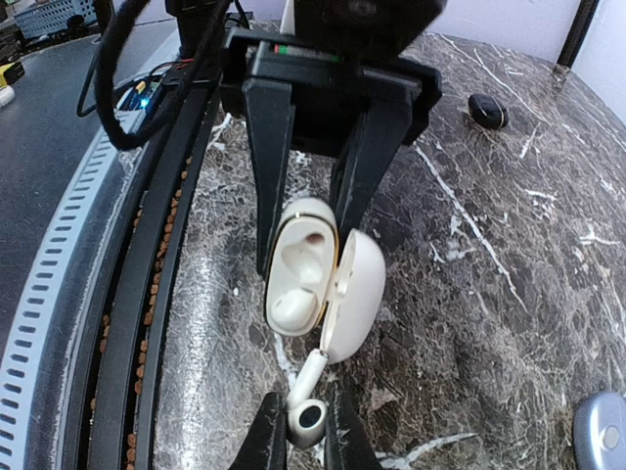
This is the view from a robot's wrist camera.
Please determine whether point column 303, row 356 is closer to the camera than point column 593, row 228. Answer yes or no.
Yes

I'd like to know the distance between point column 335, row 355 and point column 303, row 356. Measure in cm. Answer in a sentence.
The distance separating point column 335, row 355 and point column 303, row 356 is roughly 7.4 cm.

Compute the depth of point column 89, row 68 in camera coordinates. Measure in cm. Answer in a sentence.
The photo places point column 89, row 68 at a depth of 40.0 cm.

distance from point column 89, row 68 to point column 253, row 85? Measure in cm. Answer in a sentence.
Between point column 89, row 68 and point column 253, row 85, the distance is 46.4 cm.

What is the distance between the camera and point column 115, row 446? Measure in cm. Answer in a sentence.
Along the camera's viewing axis, point column 115, row 446 is 14.2 cm out.

